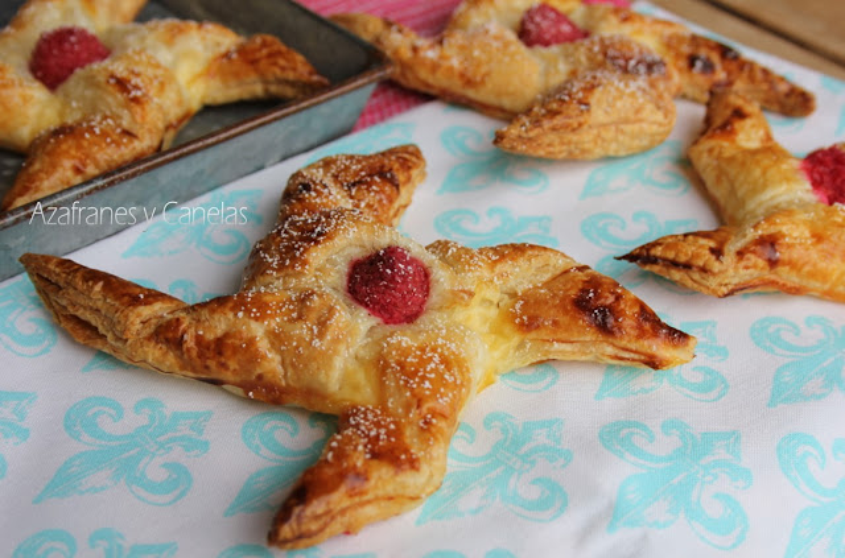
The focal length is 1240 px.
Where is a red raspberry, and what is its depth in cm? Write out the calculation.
Location: (64, 54)
Opposite edges: (29, 70), (99, 40)
Size in pixels = sqrt((99 - 29)^2 + (70 - 40)^2) = 76 px
Real size ≈ 2.0 cm
Distance from the camera = focal length * real size / size in pixels = 1240 * 2.0 / 76 = 32.6 cm
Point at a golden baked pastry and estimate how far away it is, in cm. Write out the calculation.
Location: (365, 330)
Opposite edges: (53, 314), (692, 341)
Size in pixels = sqrt((692 - 53)^2 + (341 - 314)^2) = 640 px
Real size ≈ 13.2 cm
Distance from the camera = focal length * real size / size in pixels = 1240 * 13.2 / 640 = 25.6 cm
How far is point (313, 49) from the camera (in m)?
0.354
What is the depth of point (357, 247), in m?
0.269
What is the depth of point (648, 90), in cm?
33.3
